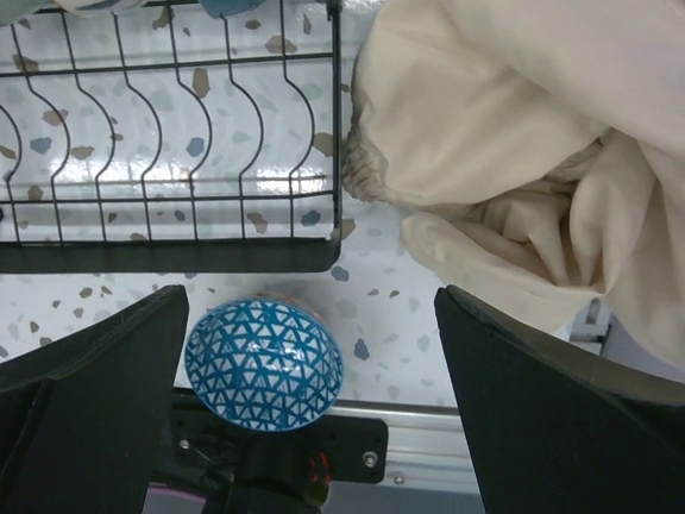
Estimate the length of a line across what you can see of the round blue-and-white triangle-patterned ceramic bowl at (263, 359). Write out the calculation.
Real span: about 11.8 cm
Edge pixels: (186, 364), (343, 364)
Span in pixels = 343 - 186 = 157 px
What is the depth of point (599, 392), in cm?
6.4
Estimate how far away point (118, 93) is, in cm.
33.4
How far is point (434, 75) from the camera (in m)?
0.248
